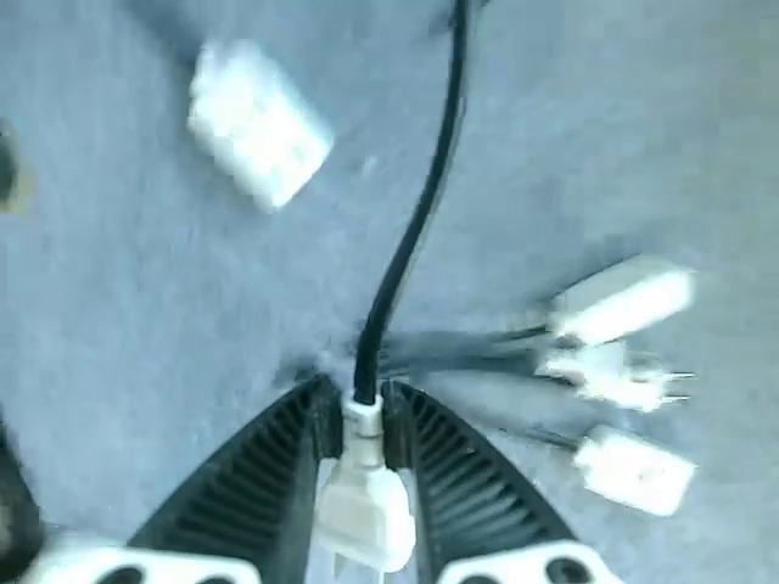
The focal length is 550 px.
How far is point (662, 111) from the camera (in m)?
0.247
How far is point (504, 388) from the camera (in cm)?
26.7
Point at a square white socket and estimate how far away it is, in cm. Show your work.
Position in the image: (633, 467)
Edge pixels: (577, 448), (683, 494)
Span in pixels = sqrt((683 - 577)**2 + (494 - 448)**2) = 116 px
Actual span ~ 5.6 cm
Depth = focal length * actual span / span in pixels = 550 * 5.6 / 116 = 26.6 cm
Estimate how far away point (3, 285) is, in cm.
22.4
